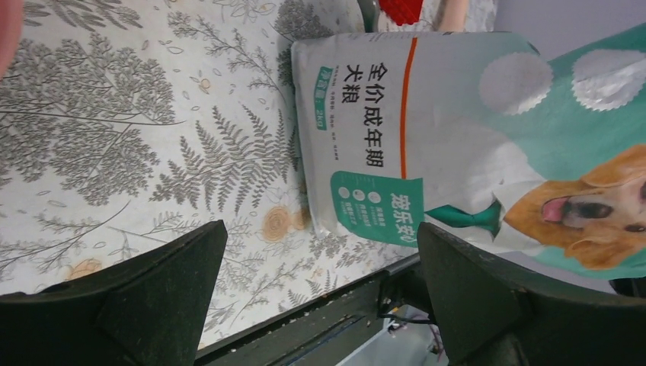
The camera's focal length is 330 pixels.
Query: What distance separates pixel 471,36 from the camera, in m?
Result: About 0.223 m
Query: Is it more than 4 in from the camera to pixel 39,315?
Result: No
